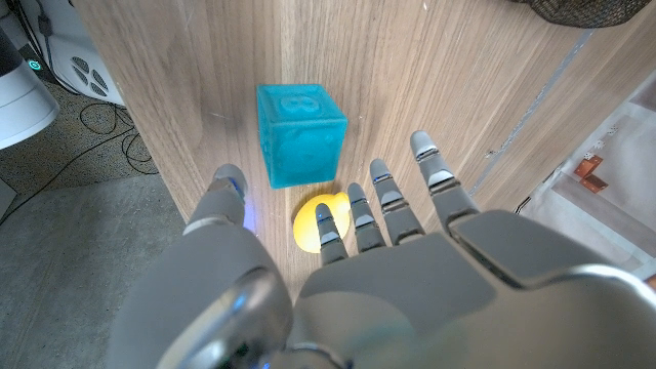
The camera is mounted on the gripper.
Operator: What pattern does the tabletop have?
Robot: The tabletop has a wood grain pattern.
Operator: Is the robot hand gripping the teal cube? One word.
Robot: No
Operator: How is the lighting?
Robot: Bright and fairly even
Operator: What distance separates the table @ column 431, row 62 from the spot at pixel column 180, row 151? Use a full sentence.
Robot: The segment joining the table @ column 431, row 62 and the spot at pixel column 180, row 151 has a length of 23.8 cm.
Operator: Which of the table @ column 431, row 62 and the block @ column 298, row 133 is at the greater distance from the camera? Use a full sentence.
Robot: Of the pair the table @ column 431, row 62 and the block @ column 298, row 133, the one farther out is the table.
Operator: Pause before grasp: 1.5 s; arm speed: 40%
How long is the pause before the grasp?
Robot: The pause before the grasp is 1.5 s.
